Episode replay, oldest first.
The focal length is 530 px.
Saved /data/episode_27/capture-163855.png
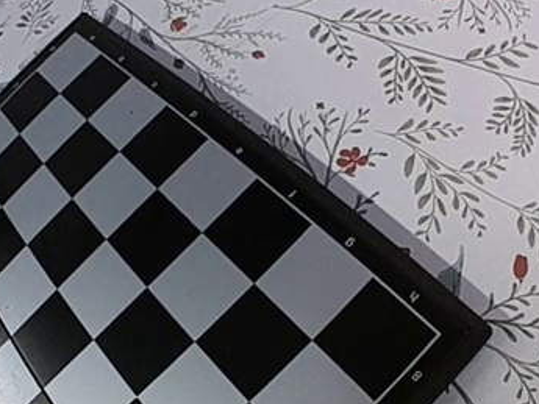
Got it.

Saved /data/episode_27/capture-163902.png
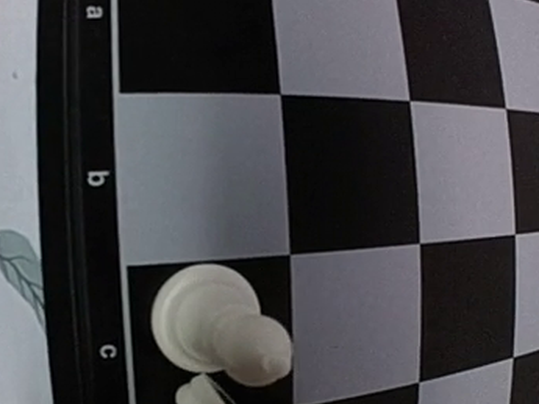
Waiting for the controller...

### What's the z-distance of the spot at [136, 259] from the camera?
That's 93 millimeters.

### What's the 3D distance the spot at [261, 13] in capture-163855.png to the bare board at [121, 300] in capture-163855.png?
171 millimeters or so.

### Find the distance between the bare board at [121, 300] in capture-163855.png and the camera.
Its depth is about 209 millimeters.

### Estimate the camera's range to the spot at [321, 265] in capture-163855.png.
Roughly 197 millimeters from the viewpoint.

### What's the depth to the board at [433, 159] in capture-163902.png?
It's roughly 117 millimeters from the lens.

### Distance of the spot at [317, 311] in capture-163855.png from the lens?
Approximately 190 millimeters.

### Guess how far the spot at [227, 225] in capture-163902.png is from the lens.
It's 99 millimeters away.

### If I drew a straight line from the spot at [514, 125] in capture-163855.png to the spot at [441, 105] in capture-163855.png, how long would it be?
35 millimeters or so.

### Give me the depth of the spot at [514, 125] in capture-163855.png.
Roughly 220 millimeters.

